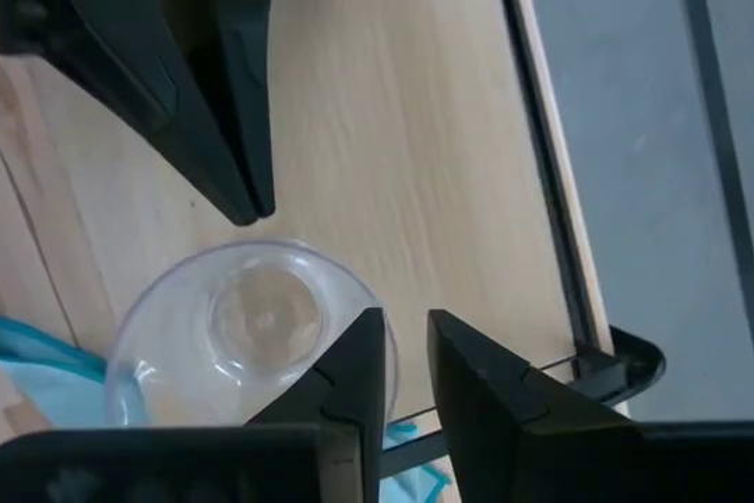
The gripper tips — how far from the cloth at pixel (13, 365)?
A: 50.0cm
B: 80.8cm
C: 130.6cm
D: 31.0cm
D: 31.0cm
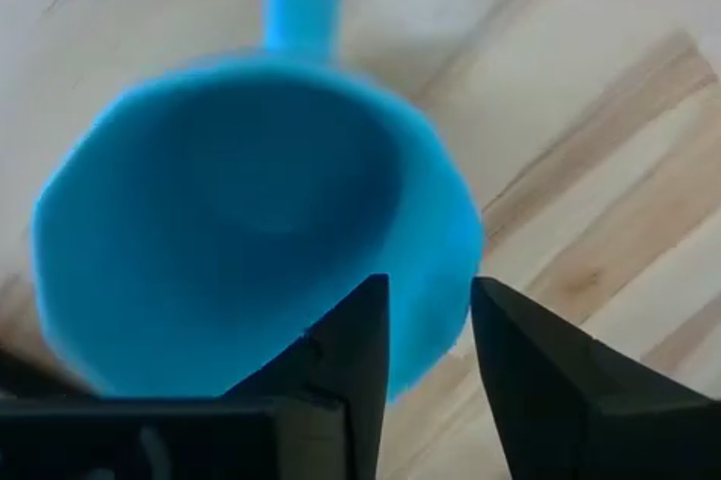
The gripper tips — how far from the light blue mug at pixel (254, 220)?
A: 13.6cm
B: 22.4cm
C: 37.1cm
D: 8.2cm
D: 8.2cm
